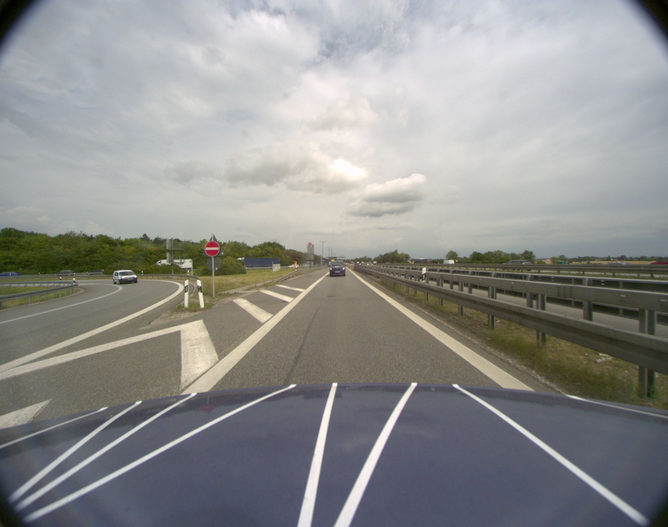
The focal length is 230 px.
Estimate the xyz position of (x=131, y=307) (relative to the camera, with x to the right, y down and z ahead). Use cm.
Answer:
(-931, 189, 1072)

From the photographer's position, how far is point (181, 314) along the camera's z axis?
8223 millimetres

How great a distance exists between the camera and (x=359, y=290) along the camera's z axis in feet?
45.4

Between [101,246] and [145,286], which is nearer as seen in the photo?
[145,286]

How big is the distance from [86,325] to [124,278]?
29.5 metres

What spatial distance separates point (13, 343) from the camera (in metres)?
5.84

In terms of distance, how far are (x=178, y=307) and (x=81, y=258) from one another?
8345 centimetres

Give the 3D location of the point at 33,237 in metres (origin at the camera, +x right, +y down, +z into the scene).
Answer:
(-93.26, -8.86, 72.37)

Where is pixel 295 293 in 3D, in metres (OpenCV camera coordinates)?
(-2.22, 1.51, 13.12)

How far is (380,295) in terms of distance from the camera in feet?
37.3

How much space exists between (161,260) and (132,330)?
240 ft

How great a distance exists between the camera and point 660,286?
1208 cm

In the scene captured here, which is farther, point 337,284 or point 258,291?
point 337,284

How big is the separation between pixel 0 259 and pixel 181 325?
94.0 meters

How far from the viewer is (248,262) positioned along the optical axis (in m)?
77.2

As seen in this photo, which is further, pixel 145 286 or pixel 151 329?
pixel 145 286

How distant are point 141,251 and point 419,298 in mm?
86905

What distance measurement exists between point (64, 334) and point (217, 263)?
3949cm

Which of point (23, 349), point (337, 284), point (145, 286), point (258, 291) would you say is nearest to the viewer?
point (23, 349)

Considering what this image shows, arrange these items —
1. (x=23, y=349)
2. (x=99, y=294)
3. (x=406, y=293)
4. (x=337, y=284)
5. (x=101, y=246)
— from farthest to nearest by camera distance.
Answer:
(x=101, y=246) > (x=99, y=294) > (x=337, y=284) > (x=406, y=293) > (x=23, y=349)

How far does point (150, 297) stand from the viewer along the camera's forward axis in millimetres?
14011

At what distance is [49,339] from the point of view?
6002 mm

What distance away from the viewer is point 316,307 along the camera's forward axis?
880 centimetres
